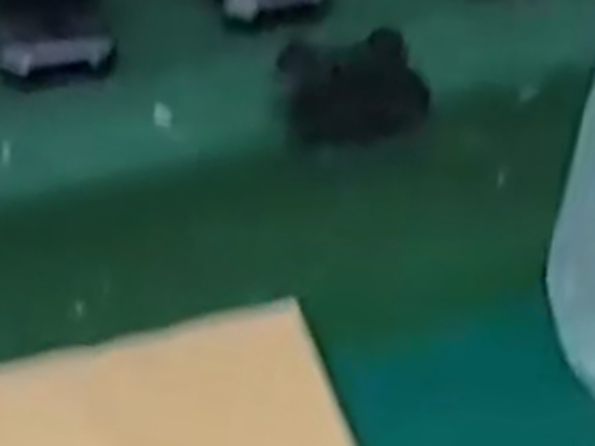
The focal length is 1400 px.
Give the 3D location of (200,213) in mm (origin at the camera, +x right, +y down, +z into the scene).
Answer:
(-39, -4, 571)

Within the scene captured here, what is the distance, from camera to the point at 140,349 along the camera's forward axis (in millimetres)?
500

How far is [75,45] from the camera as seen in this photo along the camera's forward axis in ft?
2.026

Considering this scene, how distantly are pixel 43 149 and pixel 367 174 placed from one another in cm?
13.8

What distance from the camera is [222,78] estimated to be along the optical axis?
63.4 centimetres

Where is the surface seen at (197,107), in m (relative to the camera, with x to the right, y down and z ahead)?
(-0.044, -0.051, 0.620)

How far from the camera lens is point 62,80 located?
0.618 metres

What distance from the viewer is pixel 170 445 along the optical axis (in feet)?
1.566

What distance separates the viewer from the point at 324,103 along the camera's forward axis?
59.2 centimetres

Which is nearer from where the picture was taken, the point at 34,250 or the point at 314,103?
the point at 34,250

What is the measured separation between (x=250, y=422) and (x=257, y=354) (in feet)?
0.088

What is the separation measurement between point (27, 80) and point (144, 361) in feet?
0.572

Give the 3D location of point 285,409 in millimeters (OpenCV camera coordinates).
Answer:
(-4, 64, 488)

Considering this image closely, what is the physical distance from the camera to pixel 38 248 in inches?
21.12

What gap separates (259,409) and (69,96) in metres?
0.195

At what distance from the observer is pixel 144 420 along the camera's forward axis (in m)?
0.482

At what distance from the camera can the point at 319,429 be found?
483mm

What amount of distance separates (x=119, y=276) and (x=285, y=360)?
8.7cm

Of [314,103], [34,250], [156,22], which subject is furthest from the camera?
[156,22]

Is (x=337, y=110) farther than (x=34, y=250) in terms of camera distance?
Yes

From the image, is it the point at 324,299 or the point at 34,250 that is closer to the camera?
the point at 34,250

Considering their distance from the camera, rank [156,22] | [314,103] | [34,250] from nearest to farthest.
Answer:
[34,250], [314,103], [156,22]

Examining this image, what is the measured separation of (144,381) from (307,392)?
57 mm
